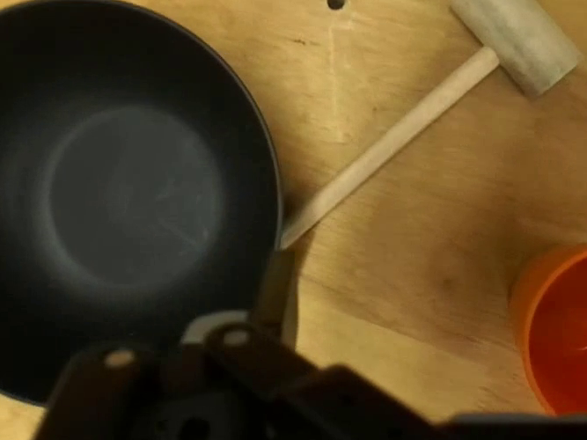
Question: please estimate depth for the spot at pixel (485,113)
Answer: Approximately 12.4 inches.

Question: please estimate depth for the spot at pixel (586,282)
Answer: Approximately 12.1 inches.

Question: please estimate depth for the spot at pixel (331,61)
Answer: Approximately 12.9 inches.

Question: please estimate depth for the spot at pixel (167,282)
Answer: Approximately 13.6 inches.

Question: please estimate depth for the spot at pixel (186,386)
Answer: Approximately 4.5 inches.

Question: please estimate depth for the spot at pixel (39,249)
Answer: Approximately 13.8 inches.

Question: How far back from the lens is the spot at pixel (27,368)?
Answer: Approximately 12.2 inches.

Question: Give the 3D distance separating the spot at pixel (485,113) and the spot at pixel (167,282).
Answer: Approximately 7.3 inches.

